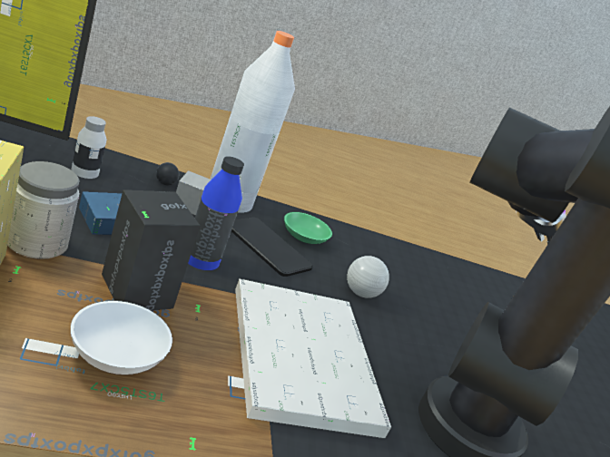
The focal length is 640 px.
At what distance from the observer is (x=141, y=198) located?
31.01 inches

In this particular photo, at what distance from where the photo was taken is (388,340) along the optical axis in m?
0.955

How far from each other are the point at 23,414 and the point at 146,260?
22.1cm

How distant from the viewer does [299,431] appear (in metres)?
0.732

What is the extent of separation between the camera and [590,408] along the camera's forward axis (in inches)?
38.97

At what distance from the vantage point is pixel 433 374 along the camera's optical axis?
3.024ft

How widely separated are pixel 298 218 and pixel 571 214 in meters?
0.590

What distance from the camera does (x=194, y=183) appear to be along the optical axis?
1063 mm

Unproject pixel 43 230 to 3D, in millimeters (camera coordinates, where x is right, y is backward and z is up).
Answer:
(-327, -804, -3)

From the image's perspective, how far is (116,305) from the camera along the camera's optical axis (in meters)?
0.761

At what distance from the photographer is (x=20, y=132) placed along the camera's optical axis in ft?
3.636

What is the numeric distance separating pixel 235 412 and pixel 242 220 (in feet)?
1.437

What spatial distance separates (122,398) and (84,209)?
1.191 ft

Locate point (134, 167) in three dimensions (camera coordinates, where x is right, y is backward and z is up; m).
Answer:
(-0.303, -1.148, 0.109)

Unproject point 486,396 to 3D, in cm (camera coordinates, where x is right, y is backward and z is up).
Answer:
(21.6, -76.8, -20.1)

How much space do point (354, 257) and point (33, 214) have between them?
1.820ft

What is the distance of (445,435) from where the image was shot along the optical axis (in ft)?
2.552

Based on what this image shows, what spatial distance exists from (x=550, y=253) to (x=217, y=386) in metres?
0.397
